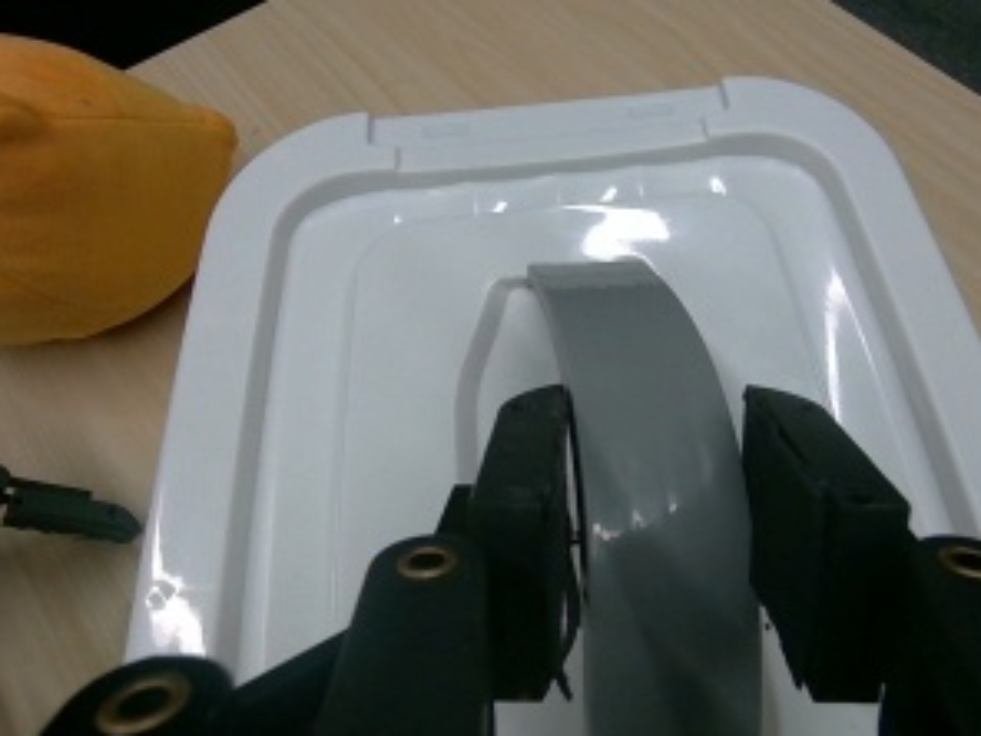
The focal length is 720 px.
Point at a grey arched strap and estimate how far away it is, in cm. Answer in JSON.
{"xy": [637, 432], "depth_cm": 10.2}
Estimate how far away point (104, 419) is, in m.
0.298
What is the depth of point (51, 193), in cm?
23.3
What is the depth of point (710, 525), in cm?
9.5
